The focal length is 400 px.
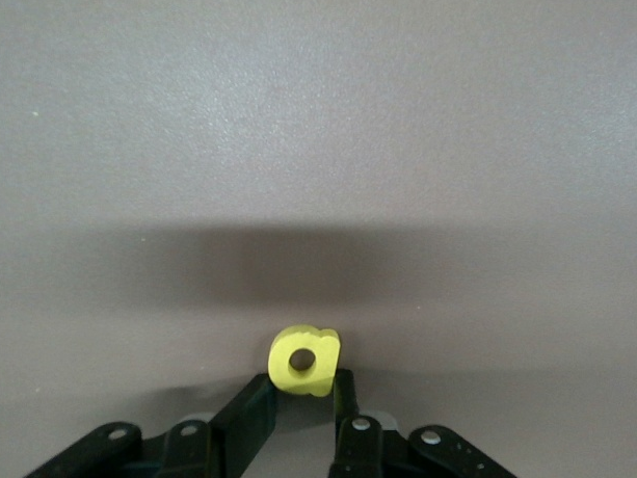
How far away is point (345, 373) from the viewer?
0.153 meters

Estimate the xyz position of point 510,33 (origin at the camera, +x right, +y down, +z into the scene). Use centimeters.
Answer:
(7.1, -7.6, 14.7)

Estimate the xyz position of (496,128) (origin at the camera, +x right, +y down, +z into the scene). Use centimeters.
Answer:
(6.7, -4.2, 15.1)

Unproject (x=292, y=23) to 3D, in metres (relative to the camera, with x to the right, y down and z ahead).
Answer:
(-0.009, -0.074, 0.139)

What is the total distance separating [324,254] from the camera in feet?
0.492

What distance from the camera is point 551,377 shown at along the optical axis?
0.167m

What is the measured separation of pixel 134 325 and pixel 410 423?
0.376 feet

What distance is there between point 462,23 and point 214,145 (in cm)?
10.0

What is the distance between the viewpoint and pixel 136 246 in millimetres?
142

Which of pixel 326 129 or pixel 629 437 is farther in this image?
pixel 629 437

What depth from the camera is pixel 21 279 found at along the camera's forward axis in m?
0.140

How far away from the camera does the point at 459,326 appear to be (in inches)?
6.28

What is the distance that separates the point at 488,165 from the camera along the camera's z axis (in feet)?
0.500

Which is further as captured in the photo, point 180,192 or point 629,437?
point 629,437

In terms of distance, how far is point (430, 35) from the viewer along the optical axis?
144 millimetres

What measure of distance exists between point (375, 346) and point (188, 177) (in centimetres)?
9.4

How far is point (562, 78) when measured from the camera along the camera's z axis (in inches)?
5.96

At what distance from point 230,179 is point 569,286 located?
142 millimetres

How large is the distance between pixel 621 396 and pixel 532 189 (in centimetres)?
10.2

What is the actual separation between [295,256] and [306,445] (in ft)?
0.251
